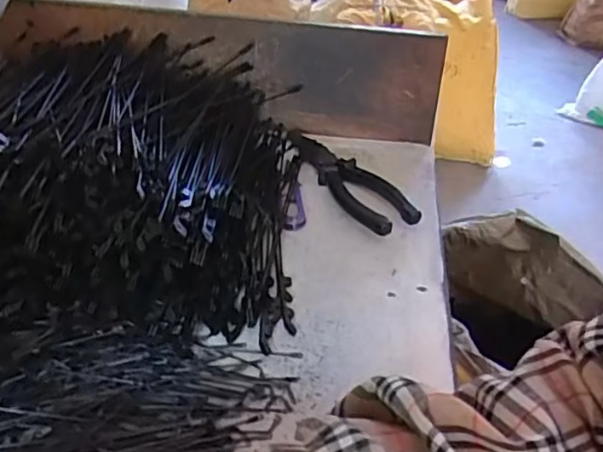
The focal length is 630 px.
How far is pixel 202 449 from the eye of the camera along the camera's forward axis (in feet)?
1.148

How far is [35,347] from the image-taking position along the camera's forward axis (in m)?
0.388

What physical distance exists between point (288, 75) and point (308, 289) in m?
0.245

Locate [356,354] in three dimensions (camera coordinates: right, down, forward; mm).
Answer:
(36, 82, 407)

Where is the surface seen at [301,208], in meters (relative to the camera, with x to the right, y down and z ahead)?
(0.000, -0.015, 0.528)

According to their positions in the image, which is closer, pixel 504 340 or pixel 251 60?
pixel 251 60

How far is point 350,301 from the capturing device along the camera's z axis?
445 mm

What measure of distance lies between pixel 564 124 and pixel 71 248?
87.24 inches

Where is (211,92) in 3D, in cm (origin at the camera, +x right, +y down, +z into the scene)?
(-7.5, -11.3, 53.2)

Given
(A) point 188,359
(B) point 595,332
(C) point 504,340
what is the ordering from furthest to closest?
(C) point 504,340, (A) point 188,359, (B) point 595,332

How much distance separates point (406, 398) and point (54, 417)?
0.201m

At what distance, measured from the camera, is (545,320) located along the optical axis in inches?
32.84

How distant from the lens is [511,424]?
26.1cm

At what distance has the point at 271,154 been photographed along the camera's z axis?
1.876ft

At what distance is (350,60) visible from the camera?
58.5 cm

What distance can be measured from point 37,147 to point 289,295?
0.200 m

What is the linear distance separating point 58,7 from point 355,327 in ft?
1.365

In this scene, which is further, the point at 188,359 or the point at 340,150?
the point at 340,150

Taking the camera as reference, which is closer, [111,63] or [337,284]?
[337,284]

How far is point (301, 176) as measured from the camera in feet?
1.858

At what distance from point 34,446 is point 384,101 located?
1.381ft

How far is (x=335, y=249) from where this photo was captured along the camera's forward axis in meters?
0.490

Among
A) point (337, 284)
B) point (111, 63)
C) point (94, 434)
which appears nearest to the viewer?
point (94, 434)
